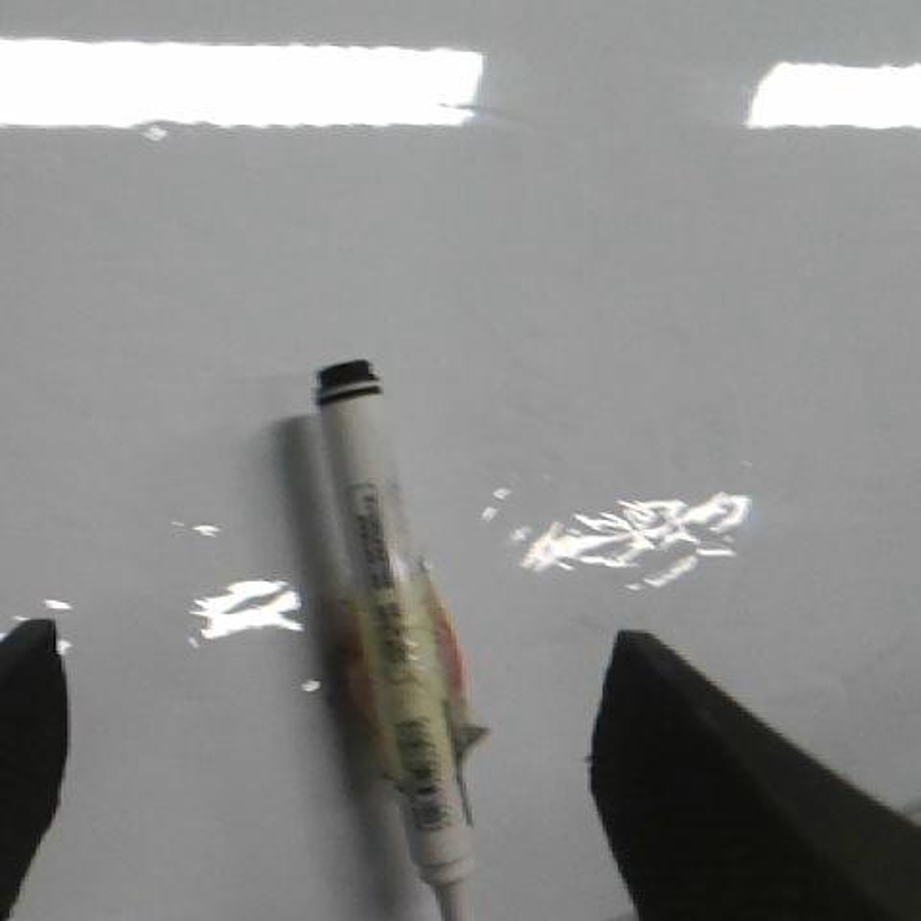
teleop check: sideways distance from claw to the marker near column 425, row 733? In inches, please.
Right by 0.8 inches
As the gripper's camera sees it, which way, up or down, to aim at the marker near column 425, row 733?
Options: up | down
down
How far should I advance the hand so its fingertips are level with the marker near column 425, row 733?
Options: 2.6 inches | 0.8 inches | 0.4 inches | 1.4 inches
2.6 inches
